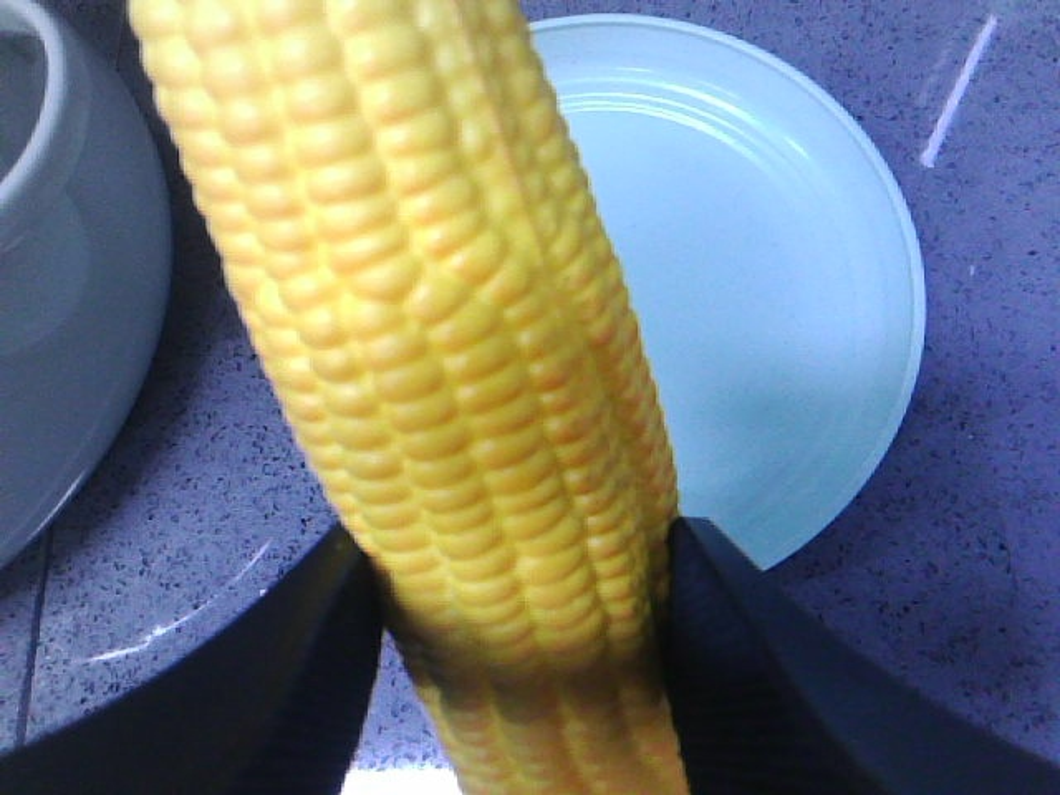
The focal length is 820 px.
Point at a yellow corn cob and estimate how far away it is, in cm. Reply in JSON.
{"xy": [381, 158], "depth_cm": 7.9}
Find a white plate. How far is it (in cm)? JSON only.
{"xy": [752, 207], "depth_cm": 26.9}
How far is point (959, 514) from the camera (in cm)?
24.0
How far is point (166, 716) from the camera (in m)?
0.068
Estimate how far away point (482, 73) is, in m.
0.080
